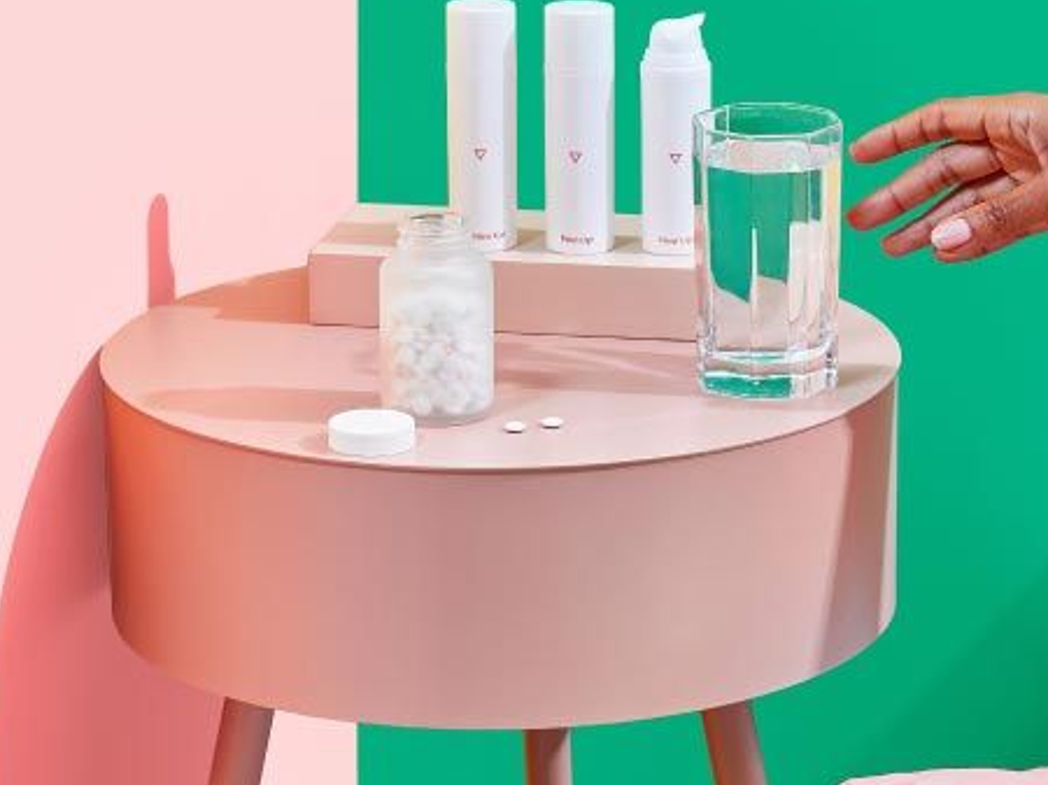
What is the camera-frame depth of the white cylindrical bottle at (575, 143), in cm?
234.0
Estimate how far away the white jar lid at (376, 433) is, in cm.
216.4
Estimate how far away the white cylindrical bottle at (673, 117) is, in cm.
232.4
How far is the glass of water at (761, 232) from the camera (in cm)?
226.2
